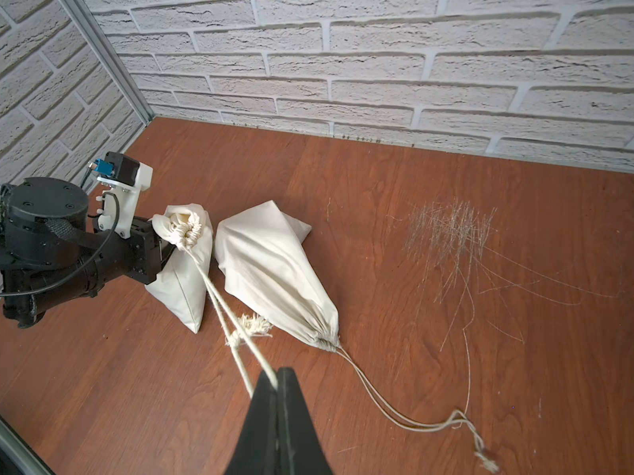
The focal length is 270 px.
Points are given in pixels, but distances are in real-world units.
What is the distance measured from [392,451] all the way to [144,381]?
367 millimetres

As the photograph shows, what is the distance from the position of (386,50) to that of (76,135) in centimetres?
76.5

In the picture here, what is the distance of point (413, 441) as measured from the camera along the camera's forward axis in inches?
13.53

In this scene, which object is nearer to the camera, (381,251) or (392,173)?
(381,251)

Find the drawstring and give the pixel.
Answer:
(215,298)

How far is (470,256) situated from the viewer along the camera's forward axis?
18.01 inches

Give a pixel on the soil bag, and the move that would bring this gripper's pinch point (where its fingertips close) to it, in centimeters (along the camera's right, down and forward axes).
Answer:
(184, 287), offset (-18.7, 2.2, 28.2)

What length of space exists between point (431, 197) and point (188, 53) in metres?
0.611

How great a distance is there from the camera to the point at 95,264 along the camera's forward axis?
25.2cm

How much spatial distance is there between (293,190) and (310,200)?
0.149ft

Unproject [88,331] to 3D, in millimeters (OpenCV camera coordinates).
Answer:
(-422, 162, 439)

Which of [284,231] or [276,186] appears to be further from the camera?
[276,186]

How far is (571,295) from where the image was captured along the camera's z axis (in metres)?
0.418

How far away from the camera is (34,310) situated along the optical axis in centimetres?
21.1

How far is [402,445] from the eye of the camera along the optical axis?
342 millimetres

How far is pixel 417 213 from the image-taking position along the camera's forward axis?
505 millimetres

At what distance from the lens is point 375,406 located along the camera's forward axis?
0.363 meters

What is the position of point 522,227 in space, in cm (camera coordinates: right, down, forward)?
(31.9, -1.5, 47.5)
